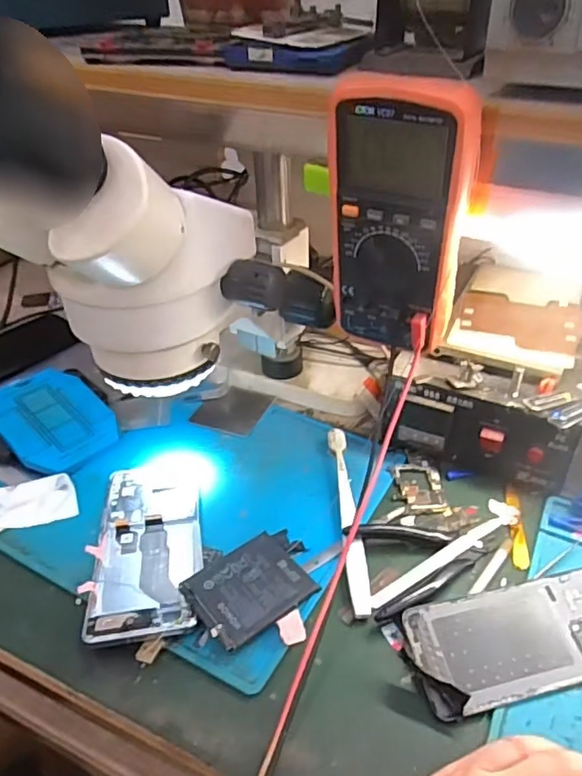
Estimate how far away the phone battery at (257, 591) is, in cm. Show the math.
Edges: (196, 615), (294, 544)
Physical size ≈ 8.8 cm
Size in the image = √((294 - 196)² + (615 - 544)²) = 121 px
Focal length ≈ 570 px
Distance from the camera = focal length · physical size / size in the image = 570 · 8.8 / 121 = 41.5 cm
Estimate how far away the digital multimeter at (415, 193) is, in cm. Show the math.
Edges: (410, 76), (385, 346)
Physical size ≈ 18.5 cm
Size in the image = √((410 - 385)² + (346 - 76)²) = 271 px
Distance from the camera = focal length · physical size / size in the image = 570 · 18.5 / 271 = 38.9 cm
